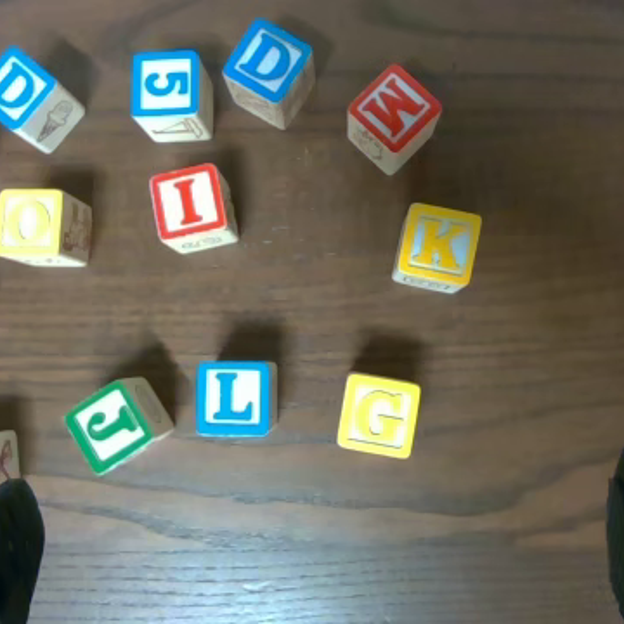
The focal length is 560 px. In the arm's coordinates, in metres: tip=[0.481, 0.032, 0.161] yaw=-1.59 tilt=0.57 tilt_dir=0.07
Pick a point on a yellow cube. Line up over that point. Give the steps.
Yellow cube: at (380, 399)
Where the gripper would land: (330, 436)
Error right in the picture ≈ 0.021 m
Error up in the picture ≈ 0.017 m
Picture right, in the arm's axes = (cos(yaw), sin(yaw)) = (cos(-1.59), sin(-1.59)) = (-0.019, -1.000)
Picture up, in the arm's axes = (-sin(yaw), cos(yaw)) = (1.000, -0.019)
Move = error right × picture right + error up × picture up = 0.021 × (-0.019, -1.000) + 0.017 × (1.000, -0.019) = (0.017, -0.021) m
Target = tip + move = (0.481, 0.032) + (0.017, -0.021) = (0.498, 0.011) m
Distance to move = √(0.017² + (-0.021)²) = 0.027 m
Lined up to begin with (within 0.02 m)? 0.027 ≥ 0.02, so no
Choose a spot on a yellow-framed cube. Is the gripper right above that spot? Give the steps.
Yellow-framed cube: at (42, 231)
Where the gripper would land: (330, 436)
Error right in the picture ≈ -0.125 m
Error up in the picture ≈ 0.089 m
Picture right, in the arm's axes = (cos(yaw), sin(yaw)) = (cos(-1.59), sin(-1.59)) = (-0.019, -1.000)
Picture up, in the arm's axes = (-sin(yaw), cos(yaw)) = (1.000, -0.019)
Move = error right × picture right + error up × picture up = -0.125 × (-0.019, -1.000) + 0.089 × (1.000, -0.019) = (0.091, 0.123) m
Target = tip + move = (0.481, 0.032) + (0.091, 0.123) = (0.572, 0.155) m
Distance to move = √(0.091² + 0.123²) = 0.153 m
Lined up (within 0.02 m)? 0.153 ≥ 0.02, so no
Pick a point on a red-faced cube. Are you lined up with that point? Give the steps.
Red-faced cube: at (193, 205)
Where the gripper would land: (330, 436)
Error right in the picture ≈ -0.058 m
Error up in the picture ≈ 0.099 m
Picture right, in the arm's axes = (cos(yaw), sin(yaw)) = (cos(-1.59), sin(-1.59)) = (-0.019, -1.000)
Picture up, in the arm's axes = (-sin(yaw), cos(yaw)) = (1.000, -0.019)
Move = error right × picture right + error up × picture up = -0.058 × (-0.019, -1.000) + 0.099 × (1.000, -0.019) = (0.100, 0.056) m
Target = tip + move = (0.481, 0.032) + (0.100, 0.056) = (0.581, 0.088) m
Distance to move = √(0.100² + 0.056²) = 0.115 m
Lined up (within 0.02 m)? 0.115 ≥ 0.02, so no
